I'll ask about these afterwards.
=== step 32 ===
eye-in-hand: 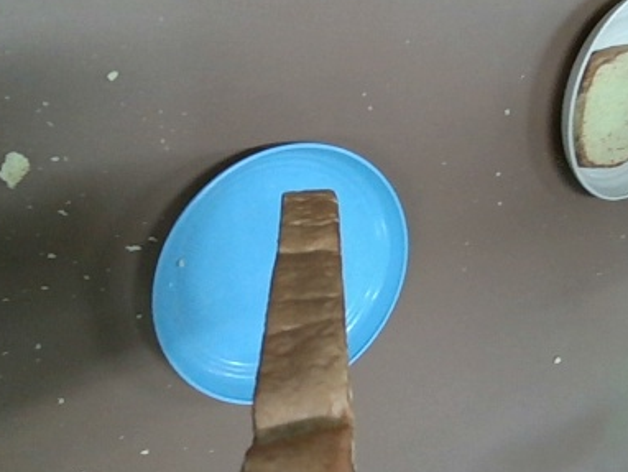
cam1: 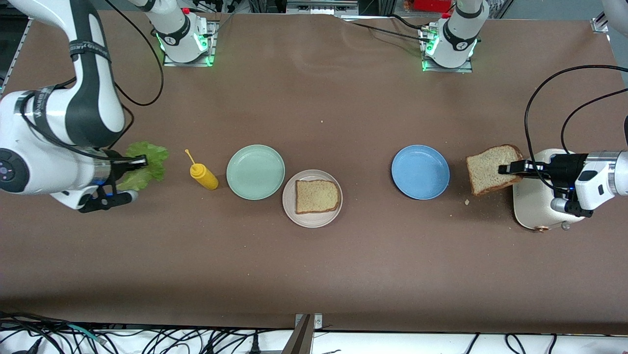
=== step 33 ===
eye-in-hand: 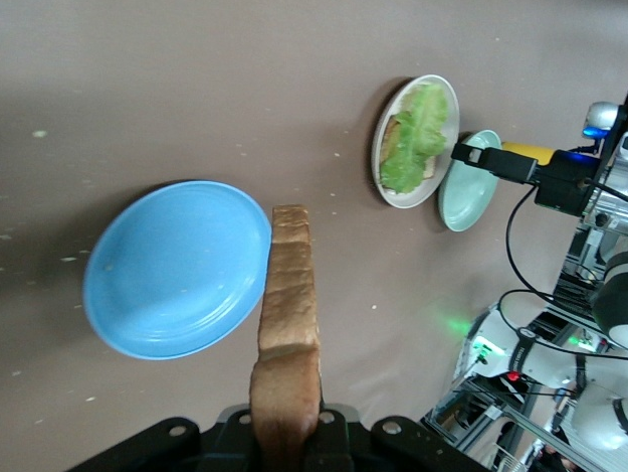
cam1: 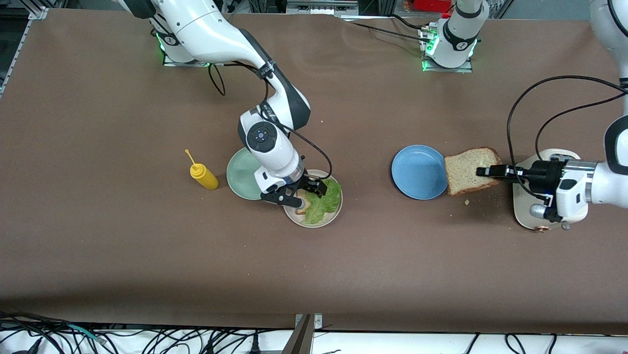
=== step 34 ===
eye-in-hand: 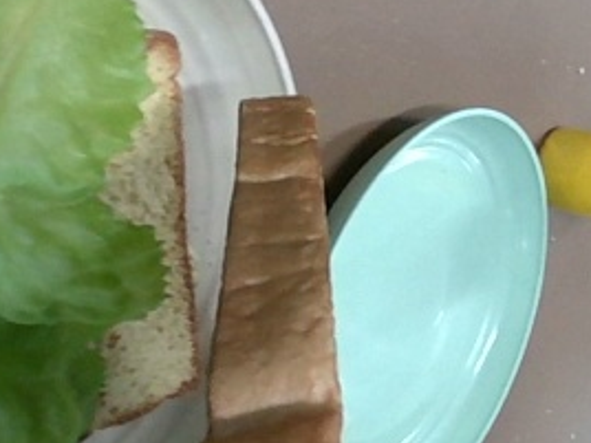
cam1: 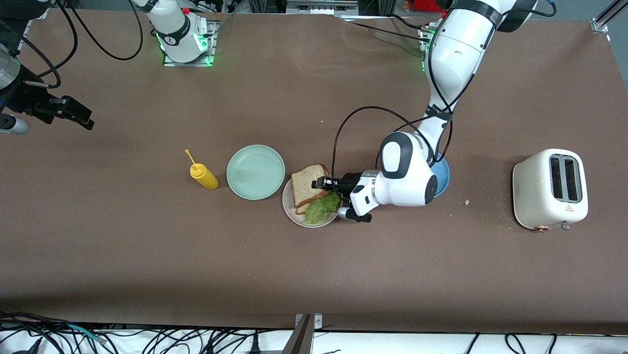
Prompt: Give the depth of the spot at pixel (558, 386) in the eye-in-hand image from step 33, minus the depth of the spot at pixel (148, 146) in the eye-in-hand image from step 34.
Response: 76.1 cm

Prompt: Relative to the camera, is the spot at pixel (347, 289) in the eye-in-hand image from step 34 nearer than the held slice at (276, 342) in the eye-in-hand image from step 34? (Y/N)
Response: N

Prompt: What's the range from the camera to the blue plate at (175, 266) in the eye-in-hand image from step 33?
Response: 40.6 cm

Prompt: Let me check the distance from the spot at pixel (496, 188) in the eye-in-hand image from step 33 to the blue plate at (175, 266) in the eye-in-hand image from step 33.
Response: 74.0 cm

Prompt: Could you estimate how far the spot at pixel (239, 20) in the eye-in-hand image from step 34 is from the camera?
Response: 25.8 cm

